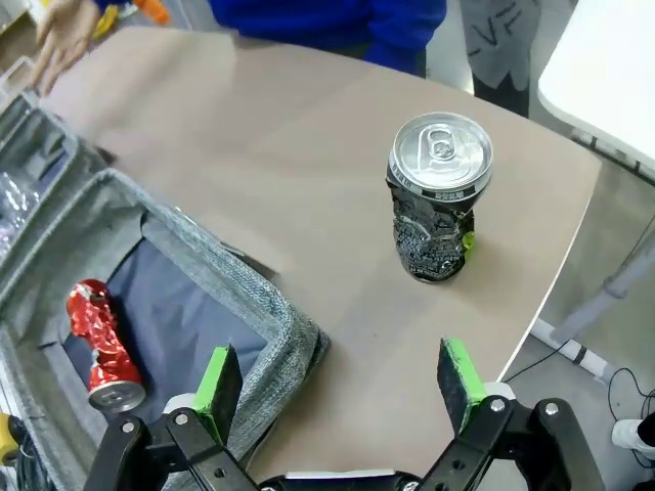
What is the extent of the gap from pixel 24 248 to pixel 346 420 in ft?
1.276

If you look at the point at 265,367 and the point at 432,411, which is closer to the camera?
the point at 265,367

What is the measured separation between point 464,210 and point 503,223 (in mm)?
131

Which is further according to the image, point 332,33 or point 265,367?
point 332,33

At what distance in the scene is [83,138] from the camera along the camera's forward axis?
0.542 m

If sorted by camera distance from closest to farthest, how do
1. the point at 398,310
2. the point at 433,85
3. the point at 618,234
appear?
the point at 398,310 → the point at 433,85 → the point at 618,234

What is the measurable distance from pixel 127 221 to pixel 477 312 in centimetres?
35.9

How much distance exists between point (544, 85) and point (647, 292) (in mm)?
1132

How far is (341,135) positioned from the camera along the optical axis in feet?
1.268

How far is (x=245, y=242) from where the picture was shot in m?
0.344

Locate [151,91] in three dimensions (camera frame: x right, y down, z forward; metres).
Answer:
(-0.304, -0.277, 0.549)

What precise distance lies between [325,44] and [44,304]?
531 millimetres

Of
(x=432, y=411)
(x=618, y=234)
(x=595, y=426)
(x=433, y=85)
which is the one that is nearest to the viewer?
(x=432, y=411)

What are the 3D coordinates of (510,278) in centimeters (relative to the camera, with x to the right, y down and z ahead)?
(14.4, 2.1, 27.1)

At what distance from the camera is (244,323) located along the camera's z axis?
11.70 inches

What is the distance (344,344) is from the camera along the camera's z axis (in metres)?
0.277

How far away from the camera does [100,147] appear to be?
1.652 feet

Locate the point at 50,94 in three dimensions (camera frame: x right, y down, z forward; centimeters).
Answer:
(-76.6, -43.5, 75.2)

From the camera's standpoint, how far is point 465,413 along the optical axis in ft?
0.315

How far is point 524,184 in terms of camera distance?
1.013ft

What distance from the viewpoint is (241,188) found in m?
0.380

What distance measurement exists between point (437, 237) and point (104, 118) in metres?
0.613

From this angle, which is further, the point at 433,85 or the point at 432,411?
the point at 433,85
